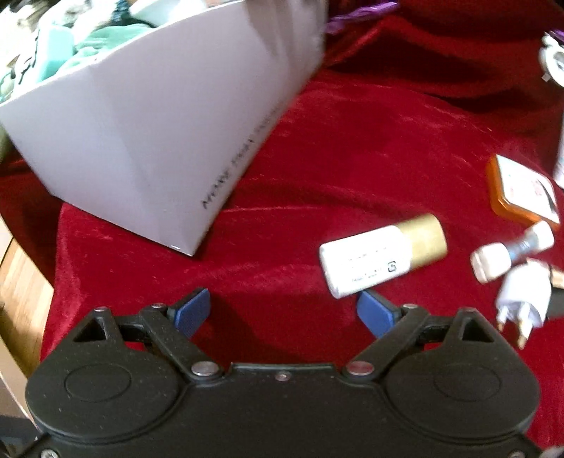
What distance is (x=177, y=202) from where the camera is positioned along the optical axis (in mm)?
118

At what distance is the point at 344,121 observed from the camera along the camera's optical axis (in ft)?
0.704

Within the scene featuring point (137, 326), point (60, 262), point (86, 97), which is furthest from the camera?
point (60, 262)

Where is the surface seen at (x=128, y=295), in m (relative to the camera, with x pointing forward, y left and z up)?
(0.145, 0.100, -0.043)

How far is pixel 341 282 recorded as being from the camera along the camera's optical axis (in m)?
0.135

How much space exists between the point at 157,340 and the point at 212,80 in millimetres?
111

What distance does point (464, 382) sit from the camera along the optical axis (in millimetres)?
45

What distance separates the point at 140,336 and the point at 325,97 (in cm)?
24.8

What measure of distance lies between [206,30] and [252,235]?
0.395 feet

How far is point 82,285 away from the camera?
0.148 meters

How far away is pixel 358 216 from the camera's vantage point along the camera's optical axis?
0.549 feet

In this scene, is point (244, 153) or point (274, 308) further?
point (244, 153)

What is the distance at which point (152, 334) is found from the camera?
7.4 centimetres

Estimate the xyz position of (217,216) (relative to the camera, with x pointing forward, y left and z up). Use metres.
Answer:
(0.170, 0.043, 0.008)

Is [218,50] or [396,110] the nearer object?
[218,50]

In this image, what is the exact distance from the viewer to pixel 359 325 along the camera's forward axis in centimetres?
13.6

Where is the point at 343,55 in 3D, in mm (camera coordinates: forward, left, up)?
(275, -77, 221)

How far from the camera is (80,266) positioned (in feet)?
0.507

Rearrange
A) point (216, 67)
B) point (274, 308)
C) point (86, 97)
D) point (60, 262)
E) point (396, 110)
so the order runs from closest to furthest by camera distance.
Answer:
1. point (86, 97)
2. point (216, 67)
3. point (274, 308)
4. point (60, 262)
5. point (396, 110)

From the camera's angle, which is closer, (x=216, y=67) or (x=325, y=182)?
(x=216, y=67)

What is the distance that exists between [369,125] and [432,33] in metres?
0.148

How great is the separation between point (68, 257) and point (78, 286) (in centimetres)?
3.3

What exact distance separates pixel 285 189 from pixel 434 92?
22.8cm
